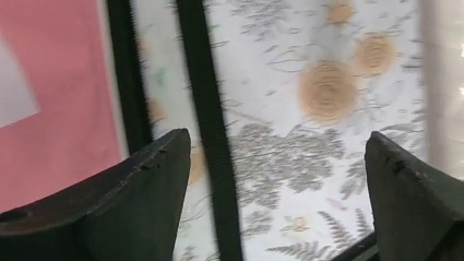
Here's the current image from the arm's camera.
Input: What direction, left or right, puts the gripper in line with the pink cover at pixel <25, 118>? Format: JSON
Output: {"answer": "left"}
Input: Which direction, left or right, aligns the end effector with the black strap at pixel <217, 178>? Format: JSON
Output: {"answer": "left"}
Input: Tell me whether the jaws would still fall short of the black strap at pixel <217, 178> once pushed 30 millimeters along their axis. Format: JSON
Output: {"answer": true}
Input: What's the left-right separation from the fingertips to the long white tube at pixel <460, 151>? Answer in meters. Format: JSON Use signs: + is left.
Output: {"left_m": -0.076}
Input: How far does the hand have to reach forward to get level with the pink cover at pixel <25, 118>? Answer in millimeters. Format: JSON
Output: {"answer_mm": 50}
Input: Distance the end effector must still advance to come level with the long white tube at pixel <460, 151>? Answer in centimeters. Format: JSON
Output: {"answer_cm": 1.1}
